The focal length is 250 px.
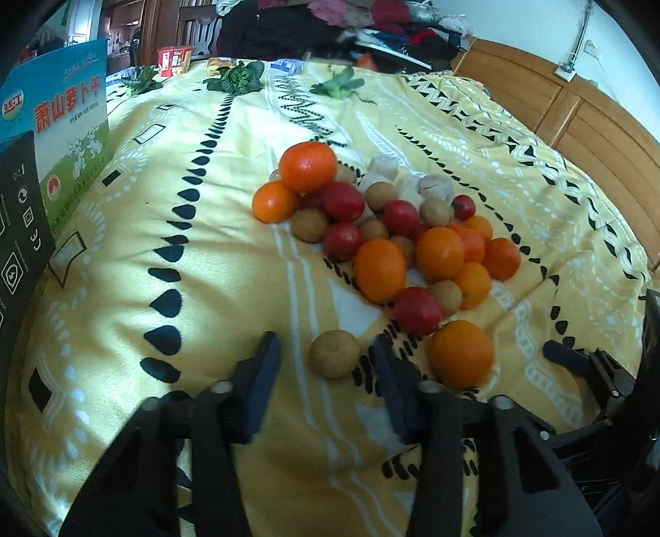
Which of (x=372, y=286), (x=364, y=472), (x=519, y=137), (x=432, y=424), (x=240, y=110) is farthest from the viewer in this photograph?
(x=519, y=137)

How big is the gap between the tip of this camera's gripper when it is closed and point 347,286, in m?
0.04

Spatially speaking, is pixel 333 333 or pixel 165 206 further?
pixel 165 206

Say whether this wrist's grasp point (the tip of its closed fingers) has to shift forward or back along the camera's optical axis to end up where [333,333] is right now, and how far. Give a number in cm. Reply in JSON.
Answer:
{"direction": "back", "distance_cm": 2.0}

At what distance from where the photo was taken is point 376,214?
185 millimetres

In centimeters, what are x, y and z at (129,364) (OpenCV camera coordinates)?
(-8.6, 3.8, 7.9)

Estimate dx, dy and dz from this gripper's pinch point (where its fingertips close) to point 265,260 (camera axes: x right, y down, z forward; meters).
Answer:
(-0.036, -0.043, 0.010)

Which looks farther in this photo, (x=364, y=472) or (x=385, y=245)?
(x=385, y=245)

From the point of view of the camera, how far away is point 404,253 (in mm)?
171

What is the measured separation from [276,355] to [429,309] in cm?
8.3

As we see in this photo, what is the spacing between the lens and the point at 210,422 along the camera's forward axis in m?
0.06

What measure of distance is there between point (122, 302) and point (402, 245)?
0.17 metres

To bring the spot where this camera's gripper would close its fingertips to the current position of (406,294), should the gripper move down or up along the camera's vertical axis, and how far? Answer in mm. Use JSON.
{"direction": "up", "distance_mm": 24}

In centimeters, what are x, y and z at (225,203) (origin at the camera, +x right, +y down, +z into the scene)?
(-7.9, -5.4, 17.5)

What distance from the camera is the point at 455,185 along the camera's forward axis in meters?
0.28

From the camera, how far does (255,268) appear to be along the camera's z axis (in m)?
0.13

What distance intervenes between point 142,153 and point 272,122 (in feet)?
0.51

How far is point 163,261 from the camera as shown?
0.365ft

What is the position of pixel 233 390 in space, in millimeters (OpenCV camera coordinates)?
(-32, 38, 74)

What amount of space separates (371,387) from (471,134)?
65.8 cm

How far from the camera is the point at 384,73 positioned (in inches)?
35.96

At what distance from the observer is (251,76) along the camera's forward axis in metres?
0.39

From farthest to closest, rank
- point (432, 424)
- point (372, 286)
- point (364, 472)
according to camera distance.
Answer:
point (372, 286) > point (364, 472) > point (432, 424)

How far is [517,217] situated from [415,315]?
0.909 ft

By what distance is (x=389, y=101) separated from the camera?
59.6cm

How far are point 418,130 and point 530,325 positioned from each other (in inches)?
15.44

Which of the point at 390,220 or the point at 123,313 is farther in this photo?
the point at 390,220
